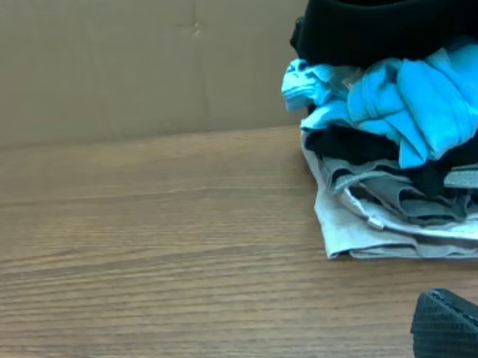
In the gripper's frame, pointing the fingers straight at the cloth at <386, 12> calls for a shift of 11.9 centimeters right and 2.7 centimeters up.
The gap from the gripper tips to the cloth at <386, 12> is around 26.0 centimeters.
